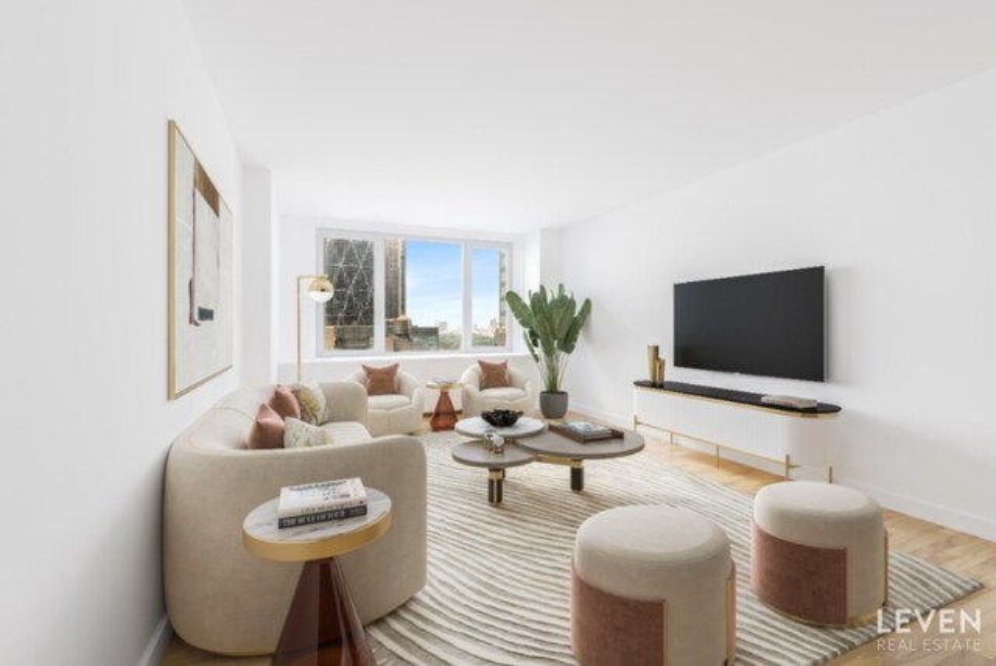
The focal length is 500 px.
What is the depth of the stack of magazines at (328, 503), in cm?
148.5
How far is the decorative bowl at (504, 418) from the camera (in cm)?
366.8
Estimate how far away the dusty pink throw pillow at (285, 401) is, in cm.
334.2
